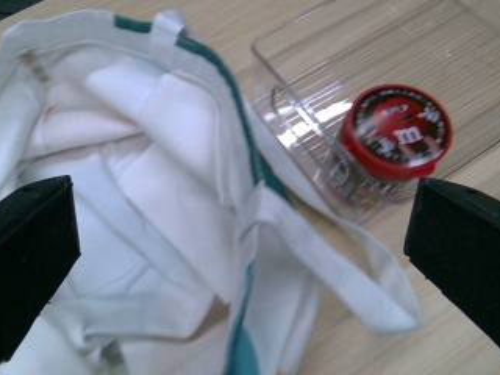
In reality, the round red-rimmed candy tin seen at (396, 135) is 0.062 m wide.
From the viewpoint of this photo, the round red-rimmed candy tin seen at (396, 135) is 0.210 m away.
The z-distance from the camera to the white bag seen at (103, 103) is 0.299 m.
